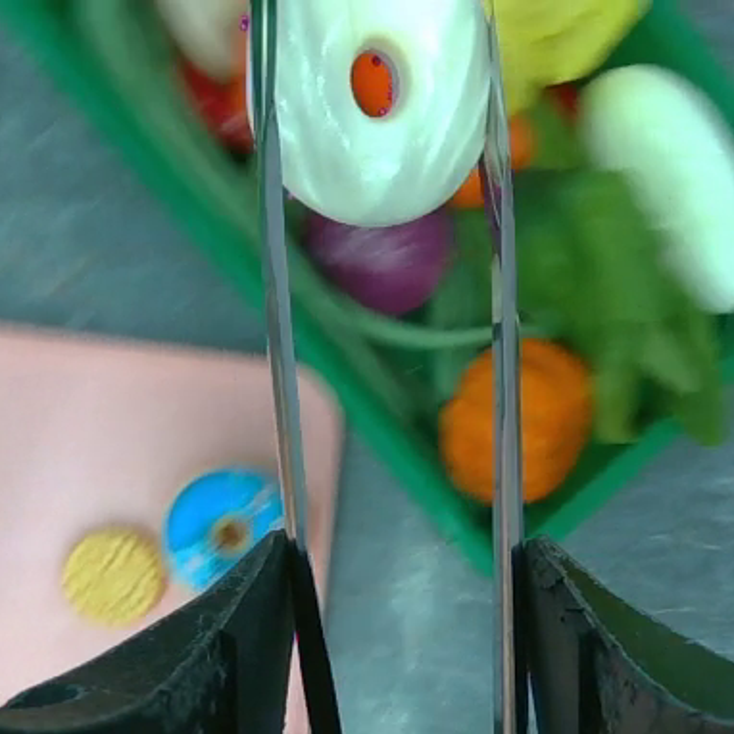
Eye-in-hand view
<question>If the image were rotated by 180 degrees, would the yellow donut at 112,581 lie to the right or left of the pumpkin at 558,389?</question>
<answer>right</answer>
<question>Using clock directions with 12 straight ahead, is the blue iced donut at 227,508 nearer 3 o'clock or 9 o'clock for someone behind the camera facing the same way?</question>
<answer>9 o'clock</answer>
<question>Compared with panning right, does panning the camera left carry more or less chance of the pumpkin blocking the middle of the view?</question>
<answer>less</answer>
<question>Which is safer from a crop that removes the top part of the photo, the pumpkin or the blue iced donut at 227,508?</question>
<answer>the blue iced donut</answer>
